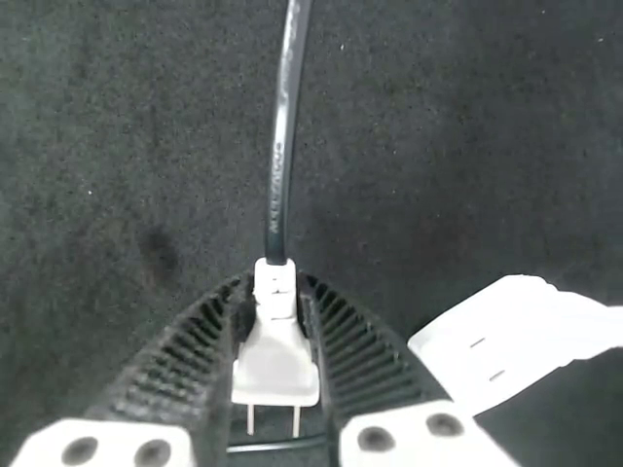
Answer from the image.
The camera's distance to the white two-prong plug near (276, 362) comes out to 4.9 inches.
From where the picture was taken, the white socket block near (512, 336) is about 5.8 inches away.
From the lens, pixel (618, 369) is about 6.1 inches away.
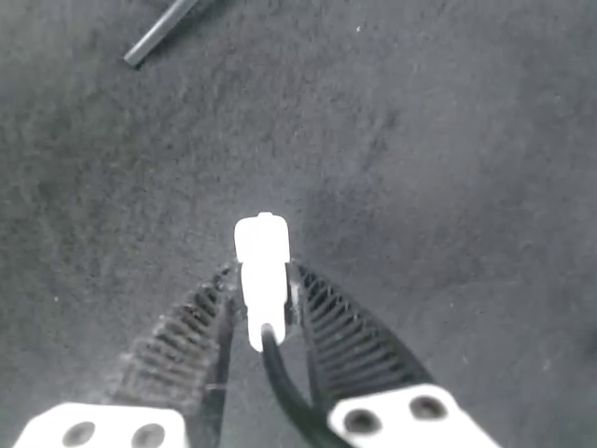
The camera's distance to pixel (405, 124) comes out to 5.8 inches.
From where the picture was taken, the two-prong plug near (261, 246) is about 4.8 inches away.
From the lens, pixel (401, 291) is about 6.3 inches away.
